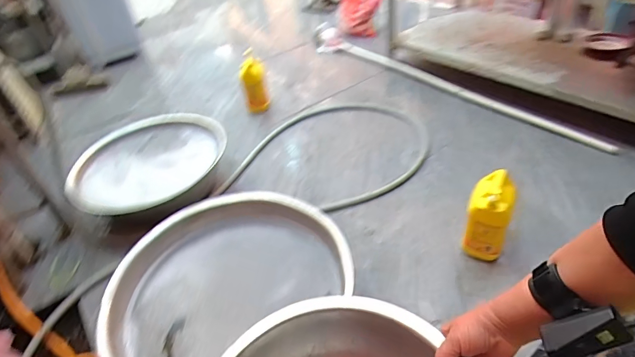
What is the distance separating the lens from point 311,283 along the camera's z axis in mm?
1202

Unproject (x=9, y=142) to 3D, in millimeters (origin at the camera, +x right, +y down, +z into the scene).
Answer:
(-1132, -131, 1414)

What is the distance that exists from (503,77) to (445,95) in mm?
315

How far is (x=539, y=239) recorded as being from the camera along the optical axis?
1427 millimetres

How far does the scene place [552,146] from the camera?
170.3cm

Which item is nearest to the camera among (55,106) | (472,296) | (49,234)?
(472,296)

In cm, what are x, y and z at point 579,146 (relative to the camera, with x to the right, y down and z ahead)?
(113.9, -14.0, 167.5)

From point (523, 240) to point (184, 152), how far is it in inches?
57.44

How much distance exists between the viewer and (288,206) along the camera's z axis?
4.579 feet

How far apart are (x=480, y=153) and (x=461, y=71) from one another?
1.894ft

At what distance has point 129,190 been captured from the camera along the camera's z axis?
5.135ft

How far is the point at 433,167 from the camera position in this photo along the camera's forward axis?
1.760 meters

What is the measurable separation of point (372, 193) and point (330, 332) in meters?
1.161

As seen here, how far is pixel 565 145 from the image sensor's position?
1694mm

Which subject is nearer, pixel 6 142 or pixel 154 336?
pixel 154 336

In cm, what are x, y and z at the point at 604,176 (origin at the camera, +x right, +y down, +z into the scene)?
(116.3, -0.9, 156.1)

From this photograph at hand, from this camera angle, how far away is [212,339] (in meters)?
1.138

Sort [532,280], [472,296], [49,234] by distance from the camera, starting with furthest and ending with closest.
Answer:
[49,234], [472,296], [532,280]

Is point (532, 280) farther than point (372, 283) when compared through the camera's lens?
No

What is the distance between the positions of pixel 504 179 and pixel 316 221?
638 mm

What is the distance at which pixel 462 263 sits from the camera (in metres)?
1.382

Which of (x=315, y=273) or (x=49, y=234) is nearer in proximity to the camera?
(x=315, y=273)

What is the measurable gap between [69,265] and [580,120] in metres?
2.278
